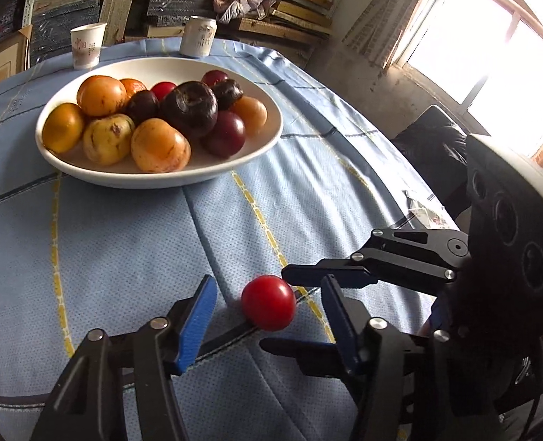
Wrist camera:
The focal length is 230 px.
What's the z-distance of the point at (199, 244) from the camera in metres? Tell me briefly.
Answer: Depth: 0.144 meters.
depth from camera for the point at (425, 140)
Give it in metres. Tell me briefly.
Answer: Its depth is about 0.862 meters.
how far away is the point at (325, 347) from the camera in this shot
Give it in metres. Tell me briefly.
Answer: The depth is 0.092 meters.
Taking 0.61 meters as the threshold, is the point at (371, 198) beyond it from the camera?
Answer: No.
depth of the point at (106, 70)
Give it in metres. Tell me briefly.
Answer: I'd say 0.180 meters.
